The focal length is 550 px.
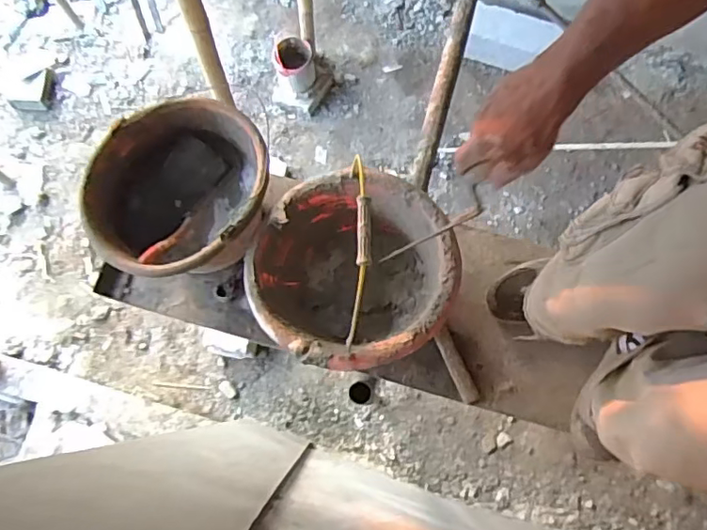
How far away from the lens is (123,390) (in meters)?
2.47

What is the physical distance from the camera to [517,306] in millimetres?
921

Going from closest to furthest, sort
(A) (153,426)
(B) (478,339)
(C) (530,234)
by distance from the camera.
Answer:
1. (B) (478,339)
2. (A) (153,426)
3. (C) (530,234)

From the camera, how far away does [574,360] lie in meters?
0.92

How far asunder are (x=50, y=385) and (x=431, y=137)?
2135 millimetres

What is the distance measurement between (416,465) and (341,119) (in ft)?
5.68

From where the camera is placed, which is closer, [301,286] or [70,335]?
[301,286]

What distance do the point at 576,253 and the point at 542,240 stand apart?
2235 mm

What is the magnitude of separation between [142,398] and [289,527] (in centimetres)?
168.6

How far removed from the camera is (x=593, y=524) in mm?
2359

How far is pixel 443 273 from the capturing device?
754 millimetres

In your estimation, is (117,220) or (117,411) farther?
(117,411)

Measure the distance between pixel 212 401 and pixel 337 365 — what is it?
190.8cm

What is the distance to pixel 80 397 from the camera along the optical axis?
7.904 feet

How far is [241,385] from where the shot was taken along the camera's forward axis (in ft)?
8.27

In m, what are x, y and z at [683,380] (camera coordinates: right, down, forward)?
(0.308, 0.108, 0.514)

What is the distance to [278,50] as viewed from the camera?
2.52 meters

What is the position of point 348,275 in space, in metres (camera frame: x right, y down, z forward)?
(-0.009, 0.018, 0.936)

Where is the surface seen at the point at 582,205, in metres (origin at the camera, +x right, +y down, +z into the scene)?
(1.143, -0.298, 2.745)

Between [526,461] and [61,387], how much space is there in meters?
2.09

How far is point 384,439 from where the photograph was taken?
7.982 ft

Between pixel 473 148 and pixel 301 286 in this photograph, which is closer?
pixel 473 148

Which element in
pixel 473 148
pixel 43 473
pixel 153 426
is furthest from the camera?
pixel 153 426
